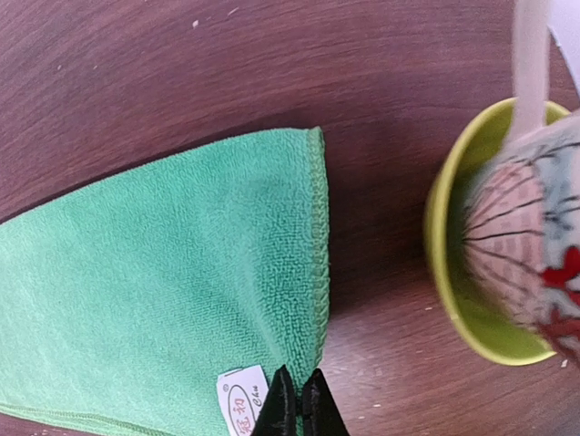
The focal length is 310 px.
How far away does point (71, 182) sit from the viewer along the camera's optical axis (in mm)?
156

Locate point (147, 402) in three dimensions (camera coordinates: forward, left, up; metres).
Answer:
(0.145, 0.084, -0.107)

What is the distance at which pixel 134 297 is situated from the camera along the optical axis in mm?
147

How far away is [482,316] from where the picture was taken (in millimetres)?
110

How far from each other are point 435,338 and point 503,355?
0.175 feet

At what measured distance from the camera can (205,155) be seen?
0.146 meters

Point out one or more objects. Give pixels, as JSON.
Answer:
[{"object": "white label", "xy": [243, 394]}, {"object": "bowl", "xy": [445, 264]}]

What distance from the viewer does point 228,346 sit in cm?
13.8

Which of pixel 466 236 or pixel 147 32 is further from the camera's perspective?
pixel 147 32

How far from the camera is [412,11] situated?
0.148 metres

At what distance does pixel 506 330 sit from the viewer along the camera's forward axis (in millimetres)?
105

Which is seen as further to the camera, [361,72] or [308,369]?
[361,72]

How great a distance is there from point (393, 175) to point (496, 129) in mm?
58

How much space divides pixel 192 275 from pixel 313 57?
0.422 ft

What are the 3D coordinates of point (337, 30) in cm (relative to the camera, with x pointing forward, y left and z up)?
(15.0, -2.6, 10.5)

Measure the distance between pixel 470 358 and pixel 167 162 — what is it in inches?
7.91

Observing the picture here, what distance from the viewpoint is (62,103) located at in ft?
0.514

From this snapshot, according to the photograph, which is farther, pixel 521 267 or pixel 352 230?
pixel 352 230
